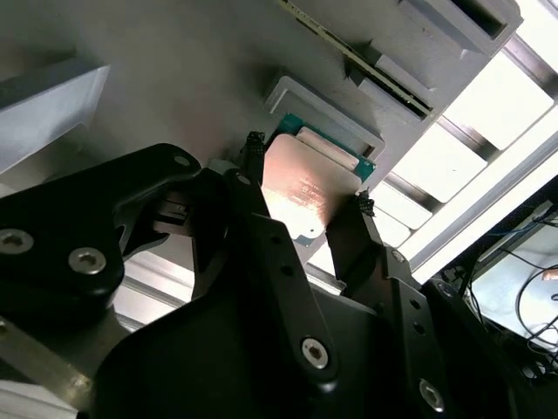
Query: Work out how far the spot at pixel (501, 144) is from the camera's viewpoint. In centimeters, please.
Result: 17.9
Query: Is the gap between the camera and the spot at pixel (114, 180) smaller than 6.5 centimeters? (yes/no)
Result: no
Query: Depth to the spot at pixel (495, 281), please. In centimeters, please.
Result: 119.1
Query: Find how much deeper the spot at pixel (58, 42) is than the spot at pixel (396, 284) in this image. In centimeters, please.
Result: 5.2
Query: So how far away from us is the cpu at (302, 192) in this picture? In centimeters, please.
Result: 14.6
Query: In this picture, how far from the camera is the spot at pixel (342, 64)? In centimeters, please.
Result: 15.2
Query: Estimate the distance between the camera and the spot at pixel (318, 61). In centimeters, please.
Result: 15.2
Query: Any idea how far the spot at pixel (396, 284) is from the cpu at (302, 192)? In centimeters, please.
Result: 6.1
